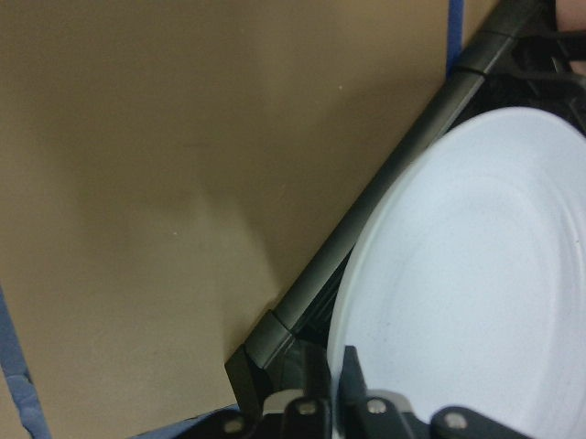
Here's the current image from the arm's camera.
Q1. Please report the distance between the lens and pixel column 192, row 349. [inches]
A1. approx. 8.4 inches

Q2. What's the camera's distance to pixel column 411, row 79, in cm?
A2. approx. 22.1 centimetres

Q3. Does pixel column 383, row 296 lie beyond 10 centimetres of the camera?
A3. yes

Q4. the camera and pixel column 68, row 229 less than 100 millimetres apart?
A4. no

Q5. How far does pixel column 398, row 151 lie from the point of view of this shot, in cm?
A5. approx. 22.4 centimetres

